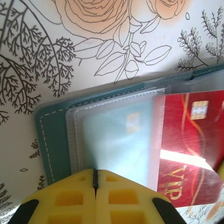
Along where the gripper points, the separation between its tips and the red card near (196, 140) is 20 mm.
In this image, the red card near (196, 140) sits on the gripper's right.
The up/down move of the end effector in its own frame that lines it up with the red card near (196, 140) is 10 mm up.
